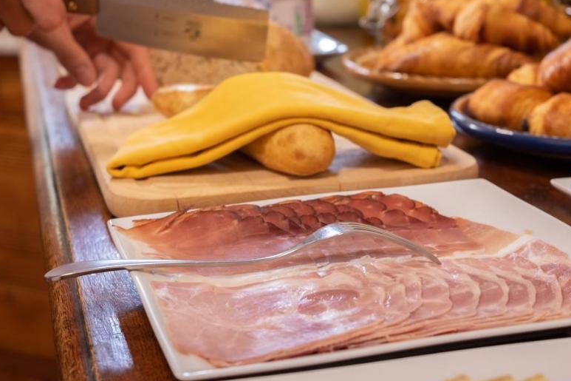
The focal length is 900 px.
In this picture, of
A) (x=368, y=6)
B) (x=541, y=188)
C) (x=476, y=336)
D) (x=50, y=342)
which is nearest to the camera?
(x=476, y=336)

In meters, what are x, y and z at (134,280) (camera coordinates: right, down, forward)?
(-0.11, 0.06, 0.65)

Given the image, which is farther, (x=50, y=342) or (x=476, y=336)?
(x=50, y=342)

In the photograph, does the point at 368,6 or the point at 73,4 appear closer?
the point at 73,4

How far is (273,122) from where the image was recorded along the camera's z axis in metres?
0.93

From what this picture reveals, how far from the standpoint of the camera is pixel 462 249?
0.72 m

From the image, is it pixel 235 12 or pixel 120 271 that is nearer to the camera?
pixel 120 271

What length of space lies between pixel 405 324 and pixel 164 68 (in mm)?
856

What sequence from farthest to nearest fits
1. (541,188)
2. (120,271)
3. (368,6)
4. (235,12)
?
(368,6) → (235,12) → (541,188) → (120,271)

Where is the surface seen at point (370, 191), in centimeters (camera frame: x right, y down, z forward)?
(8, 0, 84)

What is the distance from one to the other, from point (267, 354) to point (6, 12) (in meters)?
0.72

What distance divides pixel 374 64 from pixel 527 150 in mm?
460

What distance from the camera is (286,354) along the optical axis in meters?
0.55

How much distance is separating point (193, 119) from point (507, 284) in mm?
465

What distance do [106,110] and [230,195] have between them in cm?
44

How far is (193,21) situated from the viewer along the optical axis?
116 cm

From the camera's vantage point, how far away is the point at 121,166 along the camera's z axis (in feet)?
3.05

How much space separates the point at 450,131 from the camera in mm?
958

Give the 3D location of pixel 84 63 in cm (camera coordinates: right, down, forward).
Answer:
(-27, -17, 121)

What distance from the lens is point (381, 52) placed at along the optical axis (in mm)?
1399

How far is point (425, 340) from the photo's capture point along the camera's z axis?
559 millimetres

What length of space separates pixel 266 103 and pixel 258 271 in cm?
30

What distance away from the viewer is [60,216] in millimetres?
902
